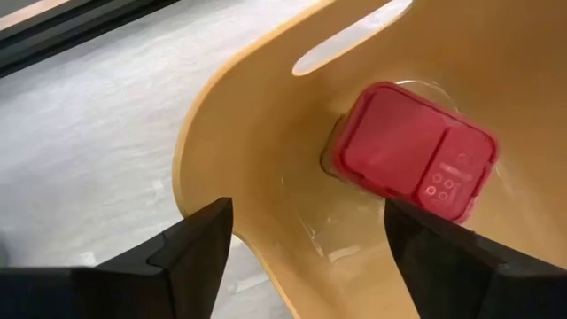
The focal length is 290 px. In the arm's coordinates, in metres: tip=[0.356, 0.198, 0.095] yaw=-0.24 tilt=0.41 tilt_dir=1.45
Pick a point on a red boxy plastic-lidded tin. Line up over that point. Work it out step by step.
Red boxy plastic-lidded tin: pixel (416, 155)
Going straight down, the gripper lands at: (308, 196)
Error right in the image ≈ 0.046 m
Error up in the image ≈ 0.023 m
Image right, in the arm's axes = (cos(yaw), sin(yaw)) = (cos(-0.24), sin(-0.24)) = (0.971, -0.238)
Image up, in the arm's axes = (-sin(yaw), cos(yaw)) = (0.238, 0.971)
Move = error right × image right + error up × image up = 0.046 × (0.971, -0.238) + 0.023 × (0.238, 0.971) = (0.050, 0.011) m
Target = tip + move = (0.356, 0.198) + (0.050, 0.011) = (0.406, 0.209) m
Length of the move = √(0.050² + 0.011²) = 0.051 m
Already lined up (within 0.02 m)? 0.051 ≥ 0.02, so no
